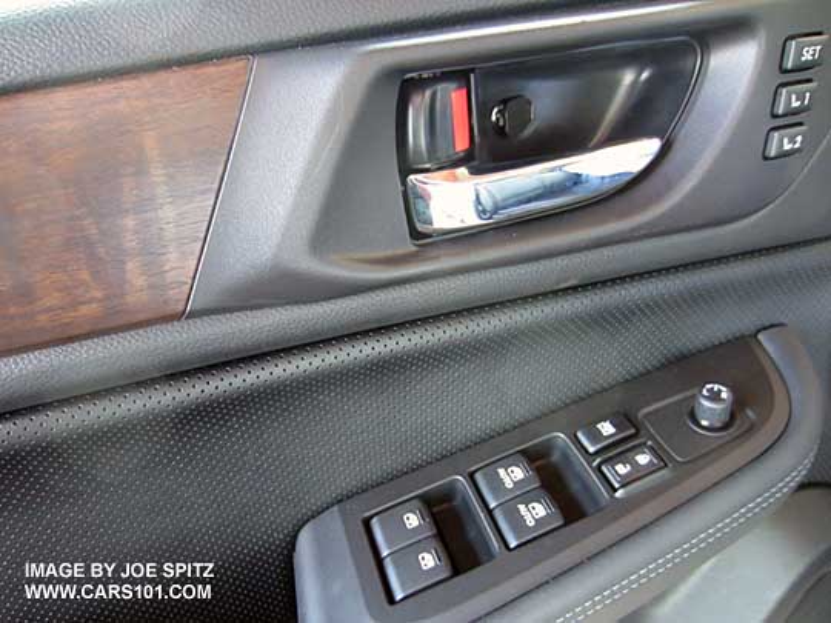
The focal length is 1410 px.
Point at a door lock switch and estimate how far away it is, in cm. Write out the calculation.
Location: (436, 120)
Edge pixels: (428, 168), (443, 76)
Size in pixels = √((443 − 428)² + (168 − 76)²) = 93 px
Actual size ≈ 3.8 cm
Depth = focal length × actual size ÷ size in pixels = 1410 × 3.8 ÷ 93 = 57.6 cm
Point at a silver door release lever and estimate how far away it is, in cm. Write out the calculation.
Location: (520, 188)
Edge pixels: (410, 209), (659, 151)
Size in pixels = √((659 − 410)² + (209 − 151)²) = 256 px
Actual size ≈ 10.8 cm
Depth = focal length × actual size ÷ size in pixels = 1410 × 10.8 ÷ 256 = 59.5 cm
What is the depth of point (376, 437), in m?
0.62
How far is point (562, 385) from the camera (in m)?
0.65
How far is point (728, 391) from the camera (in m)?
0.64
